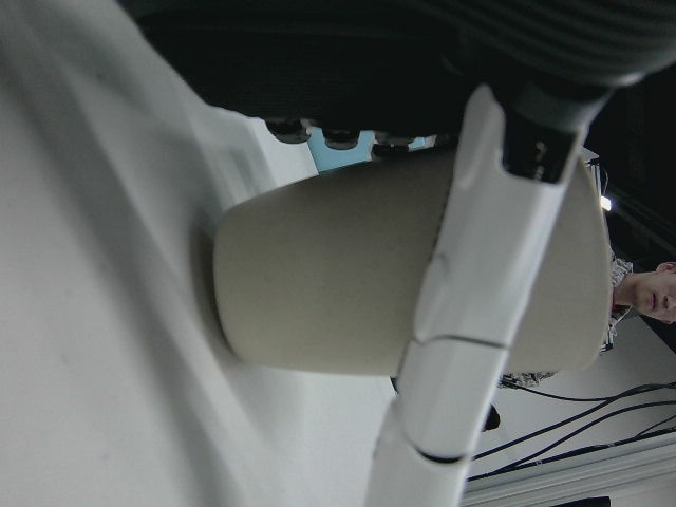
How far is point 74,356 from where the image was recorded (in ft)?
0.293

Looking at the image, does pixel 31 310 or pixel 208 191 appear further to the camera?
pixel 208 191

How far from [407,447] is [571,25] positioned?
8.1 cm

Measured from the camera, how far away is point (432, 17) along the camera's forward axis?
73 mm

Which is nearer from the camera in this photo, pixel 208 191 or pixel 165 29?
pixel 165 29

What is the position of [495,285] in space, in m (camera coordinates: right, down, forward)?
(0.027, 0.006, 0.083)

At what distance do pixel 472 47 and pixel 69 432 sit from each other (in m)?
0.092

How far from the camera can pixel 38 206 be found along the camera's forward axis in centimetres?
9.2

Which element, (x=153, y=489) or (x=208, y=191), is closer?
(x=153, y=489)

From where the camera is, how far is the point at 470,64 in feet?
0.261

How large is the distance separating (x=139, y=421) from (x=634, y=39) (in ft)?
0.362

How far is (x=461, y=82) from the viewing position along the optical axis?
3.65 inches

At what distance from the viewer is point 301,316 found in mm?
129

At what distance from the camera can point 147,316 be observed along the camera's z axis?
117 mm

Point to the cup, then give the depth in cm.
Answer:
(318, 285), 12.1 cm

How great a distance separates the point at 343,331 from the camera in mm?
123

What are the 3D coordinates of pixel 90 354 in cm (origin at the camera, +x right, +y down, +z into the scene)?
(-4.8, 2.0, 9.4)

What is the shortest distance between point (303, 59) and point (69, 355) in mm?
68
